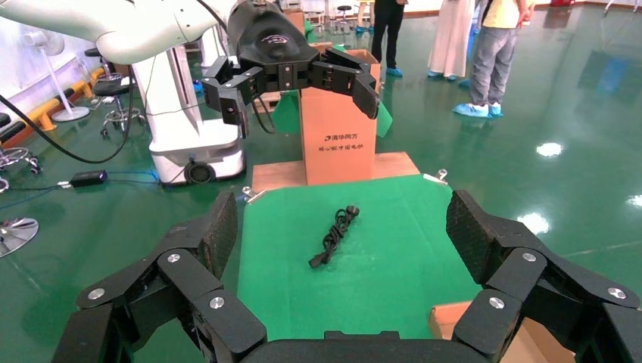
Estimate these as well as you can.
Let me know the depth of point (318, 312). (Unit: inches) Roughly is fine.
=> About 25 inches.
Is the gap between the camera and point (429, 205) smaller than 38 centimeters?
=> no
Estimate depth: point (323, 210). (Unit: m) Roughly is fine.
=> About 0.89 meters.
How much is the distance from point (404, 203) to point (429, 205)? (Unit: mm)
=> My estimate is 66 millimeters.
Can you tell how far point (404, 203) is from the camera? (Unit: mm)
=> 904 millimeters.
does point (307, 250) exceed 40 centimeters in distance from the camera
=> yes
